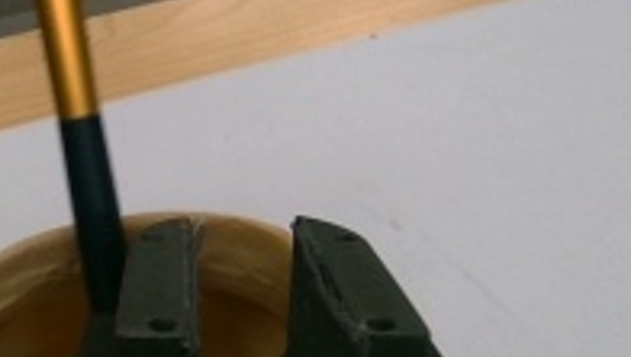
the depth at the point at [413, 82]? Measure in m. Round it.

0.29 meters, roughly.

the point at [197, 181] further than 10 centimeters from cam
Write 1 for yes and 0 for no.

1

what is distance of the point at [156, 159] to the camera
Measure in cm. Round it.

24 centimeters from the camera.

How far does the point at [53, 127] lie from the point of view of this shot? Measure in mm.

I'd say 251 millimeters.

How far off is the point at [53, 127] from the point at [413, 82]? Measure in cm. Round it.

Looks like 14 centimeters.

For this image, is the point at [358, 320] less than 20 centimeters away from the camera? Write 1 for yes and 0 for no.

1

